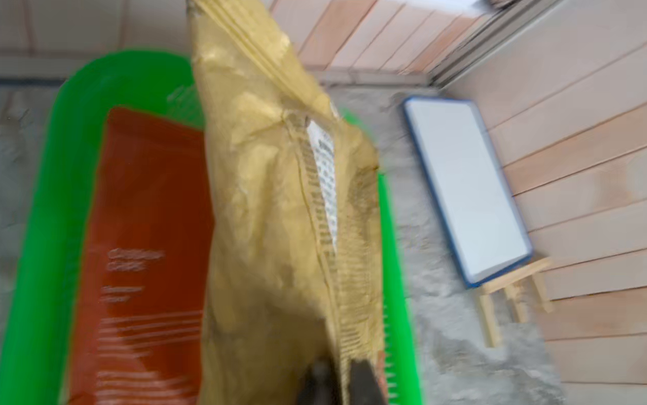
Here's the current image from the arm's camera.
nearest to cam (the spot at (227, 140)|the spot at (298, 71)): spot at (227, 140)
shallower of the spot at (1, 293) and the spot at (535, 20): spot at (1, 293)
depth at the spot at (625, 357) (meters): 0.532
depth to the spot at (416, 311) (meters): 0.437
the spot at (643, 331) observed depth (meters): 0.509
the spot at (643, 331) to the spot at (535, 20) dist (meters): 0.478
